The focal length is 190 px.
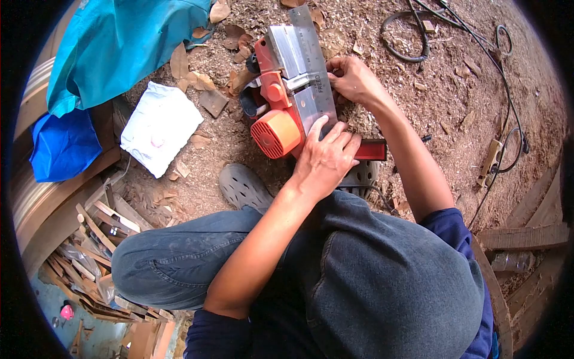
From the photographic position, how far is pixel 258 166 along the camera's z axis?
0.47 metres

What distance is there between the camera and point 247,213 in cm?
41.1

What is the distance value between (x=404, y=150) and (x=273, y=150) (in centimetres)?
21.4

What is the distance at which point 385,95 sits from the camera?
0.25 metres

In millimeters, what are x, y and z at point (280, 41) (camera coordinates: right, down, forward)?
(-20, -207, 218)

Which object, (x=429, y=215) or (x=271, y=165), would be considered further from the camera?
(x=271, y=165)

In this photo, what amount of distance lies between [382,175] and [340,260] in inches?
14.05

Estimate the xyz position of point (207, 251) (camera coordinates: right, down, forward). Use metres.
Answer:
(-0.165, 0.138, 0.307)

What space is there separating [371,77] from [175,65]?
0.43 m

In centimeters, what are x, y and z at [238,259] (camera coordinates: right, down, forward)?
(-8.6, 12.4, 26.0)

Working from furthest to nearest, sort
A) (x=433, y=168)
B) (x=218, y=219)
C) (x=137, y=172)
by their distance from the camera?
(x=137, y=172) → (x=218, y=219) → (x=433, y=168)

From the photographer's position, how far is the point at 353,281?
11.5 centimetres

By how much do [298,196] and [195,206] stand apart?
0.49m

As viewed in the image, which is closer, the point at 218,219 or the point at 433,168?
the point at 433,168

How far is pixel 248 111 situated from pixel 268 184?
23.7cm

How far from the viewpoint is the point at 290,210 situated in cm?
28.3

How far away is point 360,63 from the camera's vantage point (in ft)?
0.84

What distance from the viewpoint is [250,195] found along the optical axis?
0.46 meters

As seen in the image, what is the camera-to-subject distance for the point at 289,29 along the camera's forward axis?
9.14 inches

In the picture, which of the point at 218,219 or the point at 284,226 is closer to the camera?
the point at 284,226

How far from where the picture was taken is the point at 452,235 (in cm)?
18.7

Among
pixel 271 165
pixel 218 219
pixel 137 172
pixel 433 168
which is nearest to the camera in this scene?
pixel 433 168

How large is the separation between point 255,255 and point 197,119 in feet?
1.16
